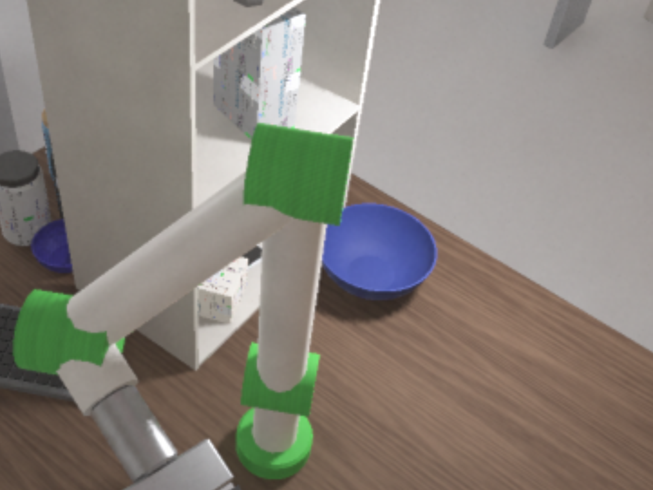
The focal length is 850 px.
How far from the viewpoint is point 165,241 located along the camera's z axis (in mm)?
731

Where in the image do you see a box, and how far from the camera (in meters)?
[261,75], 1.063 meters

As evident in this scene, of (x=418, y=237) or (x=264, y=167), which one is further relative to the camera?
(x=418, y=237)

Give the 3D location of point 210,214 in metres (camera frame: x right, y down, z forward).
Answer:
(-0.098, -0.026, 0.714)

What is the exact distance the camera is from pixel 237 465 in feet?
3.603

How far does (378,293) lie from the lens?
124.5 cm

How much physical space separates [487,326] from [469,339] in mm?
41

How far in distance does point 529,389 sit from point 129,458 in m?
0.674

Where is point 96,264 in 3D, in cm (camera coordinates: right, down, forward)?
(-32.3, 2.8, 118.7)

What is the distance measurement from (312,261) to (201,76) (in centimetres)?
55.2

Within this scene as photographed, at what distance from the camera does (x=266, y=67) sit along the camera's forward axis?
3.483 ft

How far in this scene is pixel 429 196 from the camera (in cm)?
285.9

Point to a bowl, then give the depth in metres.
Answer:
(378, 252), 1.379 metres

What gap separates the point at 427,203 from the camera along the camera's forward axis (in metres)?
2.834

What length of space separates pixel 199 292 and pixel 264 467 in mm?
277

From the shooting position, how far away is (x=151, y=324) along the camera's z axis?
119.3cm

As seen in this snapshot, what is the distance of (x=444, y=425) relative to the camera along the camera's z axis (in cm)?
117.3
